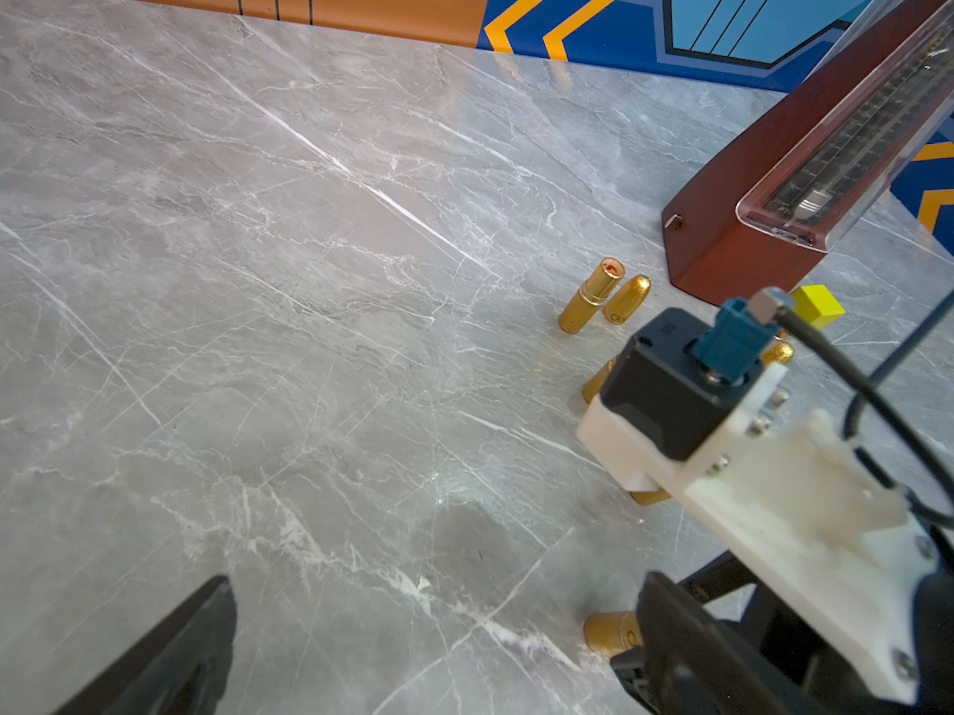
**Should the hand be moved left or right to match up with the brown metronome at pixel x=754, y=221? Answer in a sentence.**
In the photo, the brown metronome at pixel x=754, y=221 is found to the right of the gripper.

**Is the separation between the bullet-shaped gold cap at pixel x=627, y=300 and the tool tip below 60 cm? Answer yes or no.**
yes

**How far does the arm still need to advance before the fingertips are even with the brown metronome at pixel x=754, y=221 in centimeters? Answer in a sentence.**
Looking down the gripper's axis, the fingertips are behind the brown metronome at pixel x=754, y=221 by 26 cm.

